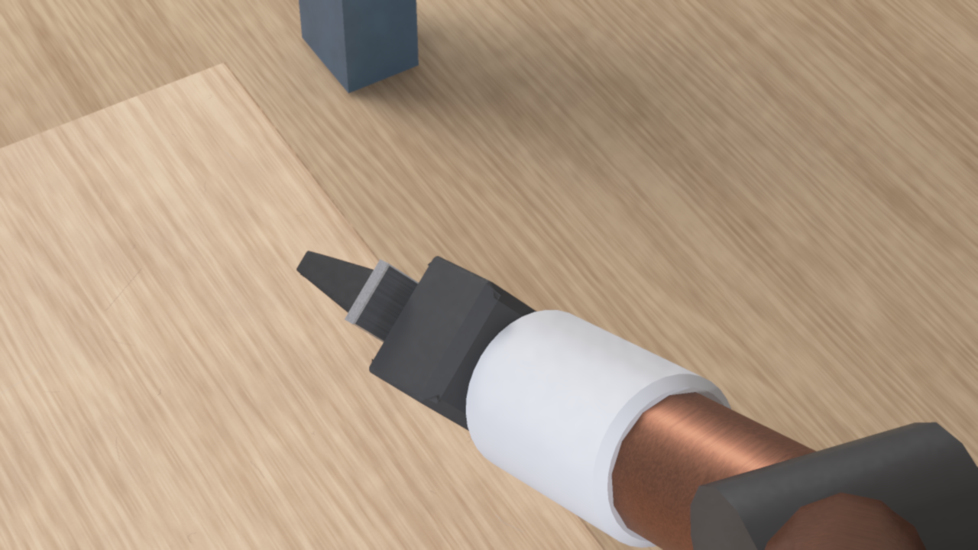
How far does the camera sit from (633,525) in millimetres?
533

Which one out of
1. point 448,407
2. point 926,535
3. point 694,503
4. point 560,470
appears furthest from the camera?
point 448,407

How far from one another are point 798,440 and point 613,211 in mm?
352

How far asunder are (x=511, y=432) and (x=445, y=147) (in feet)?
5.206

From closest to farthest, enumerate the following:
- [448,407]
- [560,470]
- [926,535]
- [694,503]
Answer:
[926,535]
[694,503]
[560,470]
[448,407]

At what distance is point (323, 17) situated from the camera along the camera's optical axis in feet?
7.096

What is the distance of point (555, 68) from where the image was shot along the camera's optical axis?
222.6cm

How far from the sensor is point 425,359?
0.585m

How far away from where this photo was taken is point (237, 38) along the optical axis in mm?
2260

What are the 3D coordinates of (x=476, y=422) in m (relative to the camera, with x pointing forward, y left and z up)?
(0.578, 0.004, -0.045)

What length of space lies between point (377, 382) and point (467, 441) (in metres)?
0.057

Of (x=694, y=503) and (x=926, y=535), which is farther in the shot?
(x=694, y=503)

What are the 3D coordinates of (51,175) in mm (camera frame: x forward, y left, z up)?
(1025, 235, 54)

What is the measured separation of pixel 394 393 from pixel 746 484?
46.3 cm

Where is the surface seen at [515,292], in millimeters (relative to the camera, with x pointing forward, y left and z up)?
(1990, -28, -19)

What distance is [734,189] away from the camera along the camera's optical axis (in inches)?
82.41

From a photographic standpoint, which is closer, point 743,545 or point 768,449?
point 743,545

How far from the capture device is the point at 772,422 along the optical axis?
1.876 m

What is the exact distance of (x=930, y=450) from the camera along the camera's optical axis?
47.8 centimetres

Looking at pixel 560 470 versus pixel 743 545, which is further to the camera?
pixel 560 470

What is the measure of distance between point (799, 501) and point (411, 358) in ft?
0.529

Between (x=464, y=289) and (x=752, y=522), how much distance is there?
0.154m

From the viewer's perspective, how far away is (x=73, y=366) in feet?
3.069
